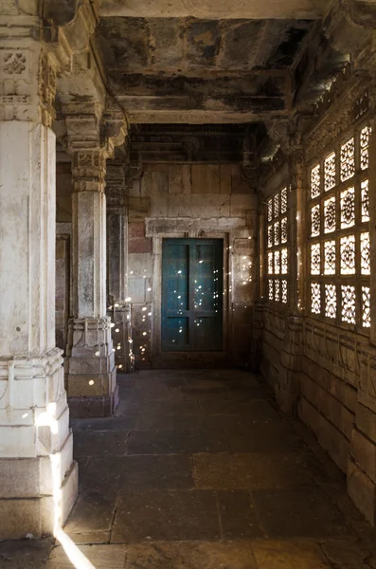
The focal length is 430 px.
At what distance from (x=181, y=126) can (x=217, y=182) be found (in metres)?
1.30

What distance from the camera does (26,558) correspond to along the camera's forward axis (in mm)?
2881

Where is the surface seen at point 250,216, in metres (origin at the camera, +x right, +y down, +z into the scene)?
(1.28, -1.39, 8.88)

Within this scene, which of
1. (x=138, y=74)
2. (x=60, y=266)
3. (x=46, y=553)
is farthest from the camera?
(x=60, y=266)

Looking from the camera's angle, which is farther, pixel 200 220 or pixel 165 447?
pixel 200 220

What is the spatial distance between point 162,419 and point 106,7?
183 inches

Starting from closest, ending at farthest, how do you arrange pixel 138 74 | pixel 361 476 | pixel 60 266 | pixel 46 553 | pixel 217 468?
pixel 46 553 → pixel 361 476 → pixel 217 468 → pixel 138 74 → pixel 60 266

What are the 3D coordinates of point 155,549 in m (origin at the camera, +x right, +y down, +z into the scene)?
(-0.22, 1.83, 2.99)

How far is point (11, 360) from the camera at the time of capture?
309 centimetres

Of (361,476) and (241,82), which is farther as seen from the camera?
(241,82)

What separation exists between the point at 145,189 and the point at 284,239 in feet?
11.0

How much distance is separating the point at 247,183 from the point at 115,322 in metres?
3.89

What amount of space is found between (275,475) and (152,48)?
15.8 ft

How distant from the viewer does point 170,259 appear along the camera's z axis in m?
9.08

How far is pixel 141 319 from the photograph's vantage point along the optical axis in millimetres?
8797

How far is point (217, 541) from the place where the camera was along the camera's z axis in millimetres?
3090

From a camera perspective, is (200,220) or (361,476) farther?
(200,220)

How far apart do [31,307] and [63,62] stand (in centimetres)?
201

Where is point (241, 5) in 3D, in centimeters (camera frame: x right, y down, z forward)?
(45, -235, 364)

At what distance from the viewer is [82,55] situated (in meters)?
4.23

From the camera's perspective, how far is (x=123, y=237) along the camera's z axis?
8.53m

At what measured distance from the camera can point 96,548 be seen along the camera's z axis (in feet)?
9.87

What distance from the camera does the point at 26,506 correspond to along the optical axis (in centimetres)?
306
